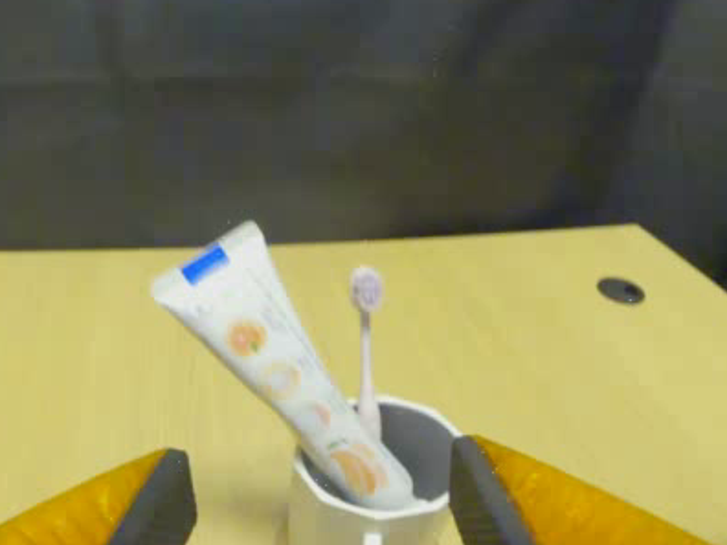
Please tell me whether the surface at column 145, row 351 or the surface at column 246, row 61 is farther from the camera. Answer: the surface at column 246, row 61
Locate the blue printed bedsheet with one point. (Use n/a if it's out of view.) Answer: n/a
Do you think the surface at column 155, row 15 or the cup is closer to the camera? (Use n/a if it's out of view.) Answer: the cup
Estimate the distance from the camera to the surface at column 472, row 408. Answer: 38.4 centimeters
